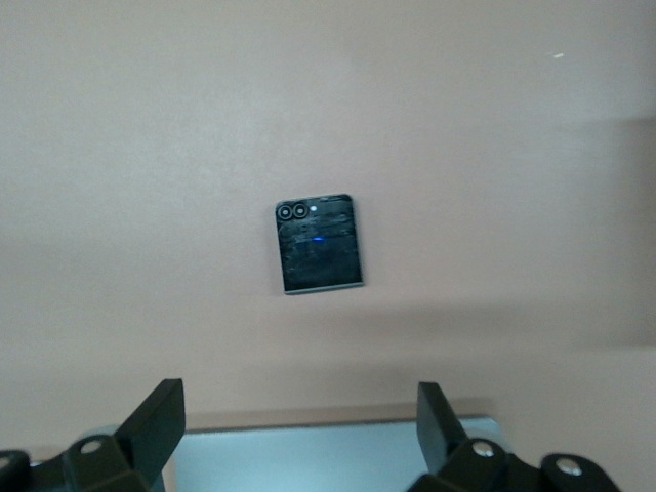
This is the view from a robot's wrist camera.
- the small black flip phone at pixel (319, 244) distance from lens: 356 millimeters
- spatial distance the surface at (351, 159) to the small black flip phone at pixel (319, 244): 82 millimeters
- the surface at (207, 48) depth value: 354 millimeters
